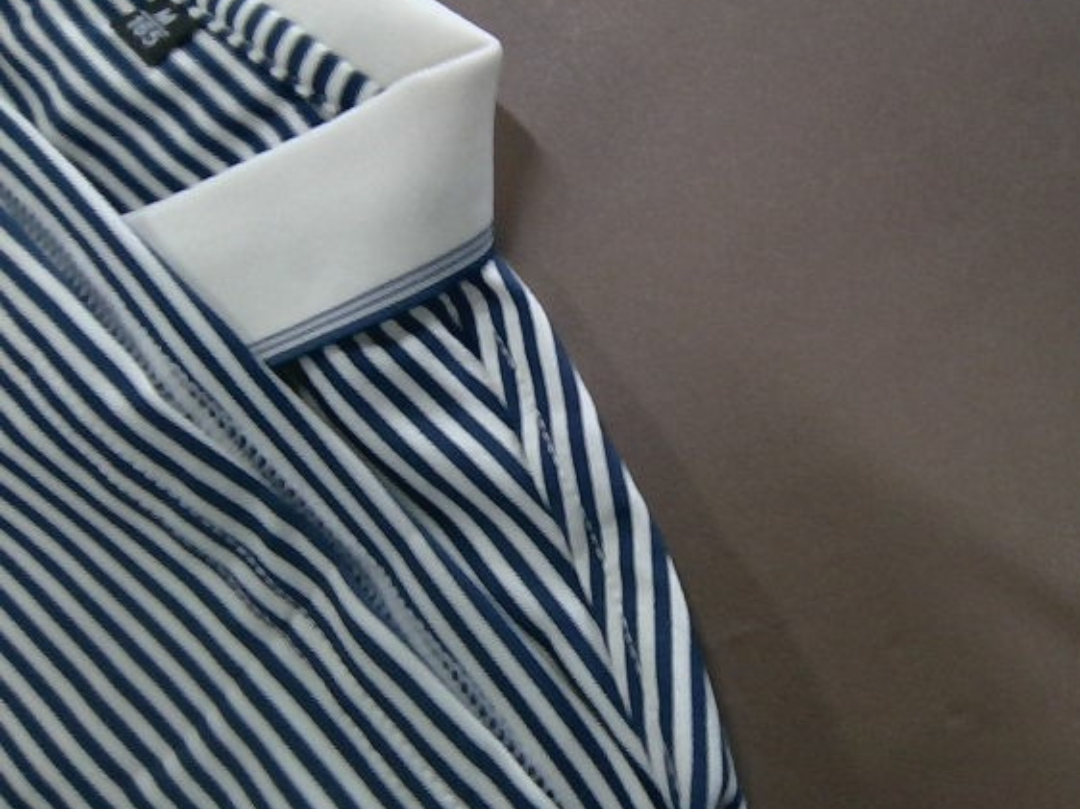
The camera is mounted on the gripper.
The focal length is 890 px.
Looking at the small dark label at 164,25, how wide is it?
13 mm, roughly.

